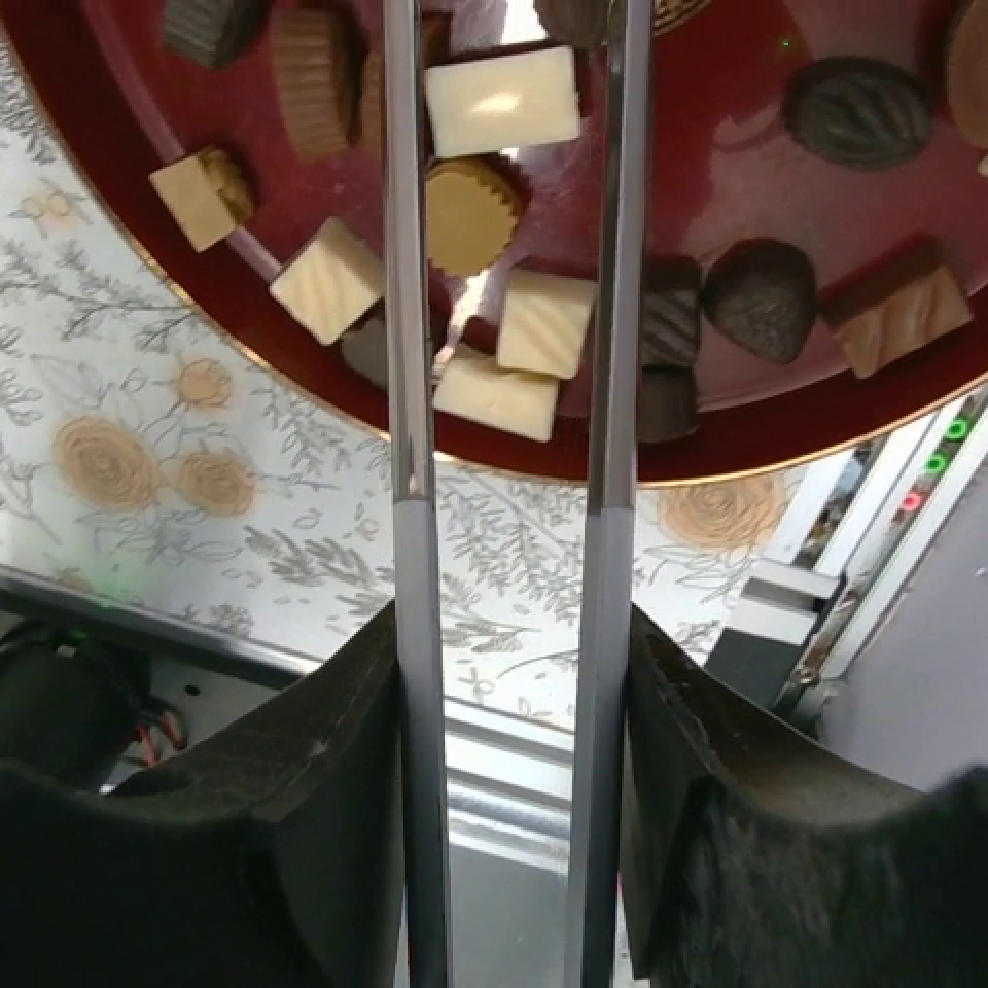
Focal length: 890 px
The distance between the lens and the red plate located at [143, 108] is 24.1 centimetres.
To grasp the red plate, the jaws have to slide left.
